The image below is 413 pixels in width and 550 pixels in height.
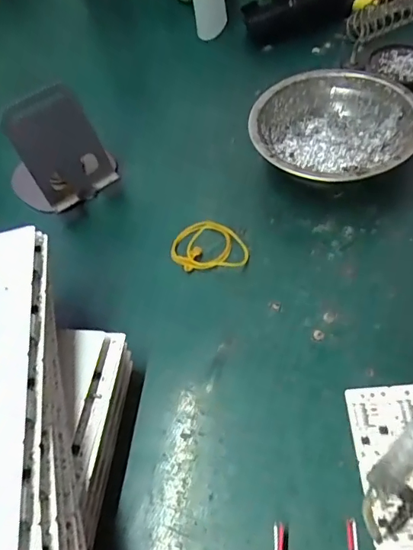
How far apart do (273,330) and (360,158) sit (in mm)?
157

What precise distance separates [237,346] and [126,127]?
41.3 cm

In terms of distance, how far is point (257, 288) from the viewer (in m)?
0.321

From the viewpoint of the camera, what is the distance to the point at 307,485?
0.806 feet

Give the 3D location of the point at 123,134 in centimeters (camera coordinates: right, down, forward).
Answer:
(-10.9, -18.4, 62.0)

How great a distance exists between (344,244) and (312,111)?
130 millimetres

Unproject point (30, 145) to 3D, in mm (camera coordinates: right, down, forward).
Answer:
(-129, -95, 353)

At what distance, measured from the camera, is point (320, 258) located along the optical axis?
1.078ft

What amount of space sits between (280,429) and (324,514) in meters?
0.049

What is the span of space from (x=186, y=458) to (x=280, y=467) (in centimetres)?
5.2

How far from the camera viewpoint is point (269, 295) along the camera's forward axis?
1.040 feet

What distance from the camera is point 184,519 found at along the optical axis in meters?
0.245

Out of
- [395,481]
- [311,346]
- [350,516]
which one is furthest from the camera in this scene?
[311,346]

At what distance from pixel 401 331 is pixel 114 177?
0.246m

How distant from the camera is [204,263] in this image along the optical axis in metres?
0.333

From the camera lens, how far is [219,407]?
0.276 meters

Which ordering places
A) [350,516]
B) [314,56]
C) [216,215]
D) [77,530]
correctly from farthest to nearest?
[314,56] → [216,215] → [350,516] → [77,530]

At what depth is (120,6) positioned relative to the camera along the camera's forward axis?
607 millimetres

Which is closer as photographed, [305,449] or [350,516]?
[350,516]

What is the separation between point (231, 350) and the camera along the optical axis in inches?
11.61

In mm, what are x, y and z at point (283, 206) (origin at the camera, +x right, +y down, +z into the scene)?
(59, -52, 357)

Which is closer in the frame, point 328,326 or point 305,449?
point 305,449
